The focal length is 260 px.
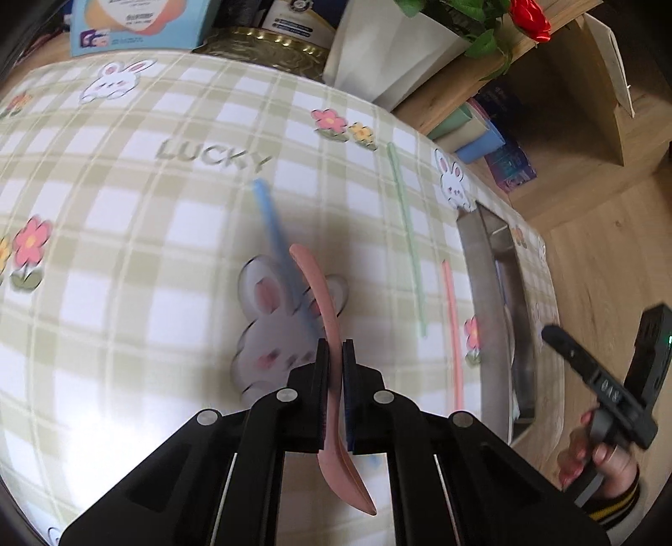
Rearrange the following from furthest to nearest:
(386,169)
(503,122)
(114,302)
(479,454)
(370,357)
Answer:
1. (503,122)
2. (386,169)
3. (370,357)
4. (114,302)
5. (479,454)

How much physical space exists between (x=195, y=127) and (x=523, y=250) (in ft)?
1.929

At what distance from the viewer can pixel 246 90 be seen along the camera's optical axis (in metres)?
0.205

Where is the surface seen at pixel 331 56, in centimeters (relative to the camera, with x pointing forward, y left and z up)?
(26.3, 0.4, 31.3)

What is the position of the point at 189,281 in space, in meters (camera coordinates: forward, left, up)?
(0.136, 0.085, -0.001)

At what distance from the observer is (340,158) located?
0.231 metres

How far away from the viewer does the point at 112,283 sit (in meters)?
0.110

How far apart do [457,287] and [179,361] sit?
26.0 cm

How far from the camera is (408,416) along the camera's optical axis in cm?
6.6

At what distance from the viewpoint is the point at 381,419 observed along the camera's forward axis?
0.070m

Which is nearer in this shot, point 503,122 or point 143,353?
point 143,353

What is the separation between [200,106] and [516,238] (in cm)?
56.2

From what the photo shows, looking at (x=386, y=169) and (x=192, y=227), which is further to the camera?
(x=386, y=169)

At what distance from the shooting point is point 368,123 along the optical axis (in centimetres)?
27.0

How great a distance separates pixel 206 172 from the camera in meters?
0.161

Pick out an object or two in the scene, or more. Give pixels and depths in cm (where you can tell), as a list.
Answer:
- white flower pot (390, 55)
- gold-rimmed tin (269, 43)
- pink spoon (325, 318): 12.7 cm
- pink chopstick (452, 328): 23.2 cm
- blue chopstick (276, 248): 17.0 cm
- green chopstick (411, 250): 23.6 cm

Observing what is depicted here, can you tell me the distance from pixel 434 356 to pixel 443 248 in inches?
4.74

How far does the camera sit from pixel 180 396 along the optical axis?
11.3 centimetres
